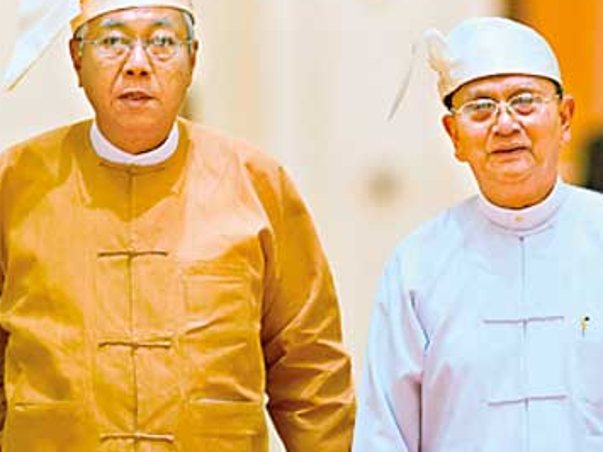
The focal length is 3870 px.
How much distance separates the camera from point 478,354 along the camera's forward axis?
6849 mm

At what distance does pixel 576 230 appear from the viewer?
6.97 meters

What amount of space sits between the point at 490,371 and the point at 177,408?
637 mm

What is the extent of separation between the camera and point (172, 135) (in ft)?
24.0

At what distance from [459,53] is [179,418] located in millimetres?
854

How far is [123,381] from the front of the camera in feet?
23.3

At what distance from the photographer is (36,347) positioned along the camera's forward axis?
7.16m

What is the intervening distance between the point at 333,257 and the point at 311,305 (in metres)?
10.4

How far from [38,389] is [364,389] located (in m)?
0.62

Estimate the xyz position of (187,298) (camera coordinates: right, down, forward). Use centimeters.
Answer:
(-21, 13, 719)

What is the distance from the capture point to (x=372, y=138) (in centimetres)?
1790

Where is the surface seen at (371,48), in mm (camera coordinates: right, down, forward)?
(322, -821, 17905)

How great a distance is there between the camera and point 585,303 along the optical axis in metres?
6.86

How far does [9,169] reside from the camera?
731cm

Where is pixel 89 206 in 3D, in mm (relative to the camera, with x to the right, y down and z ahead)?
(-397, -36, 7237)

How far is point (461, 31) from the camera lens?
23.3ft

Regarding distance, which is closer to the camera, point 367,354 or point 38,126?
point 367,354

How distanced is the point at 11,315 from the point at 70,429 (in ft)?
0.87

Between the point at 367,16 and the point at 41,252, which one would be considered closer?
the point at 41,252

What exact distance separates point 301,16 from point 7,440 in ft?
35.2
